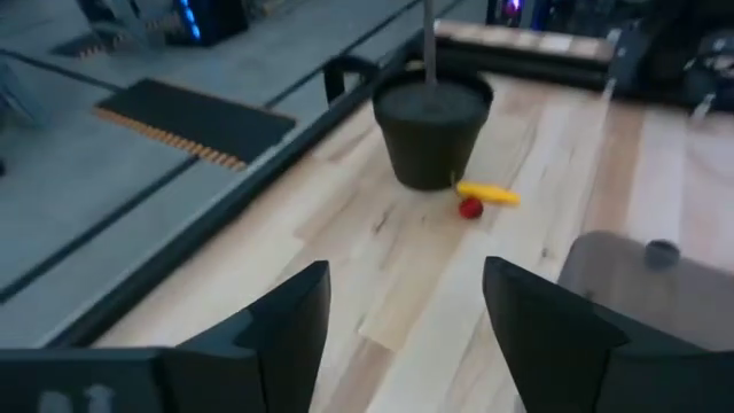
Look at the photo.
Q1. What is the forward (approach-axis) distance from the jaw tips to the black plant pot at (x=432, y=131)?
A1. 25 cm

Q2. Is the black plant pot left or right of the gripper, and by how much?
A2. right: 5 cm

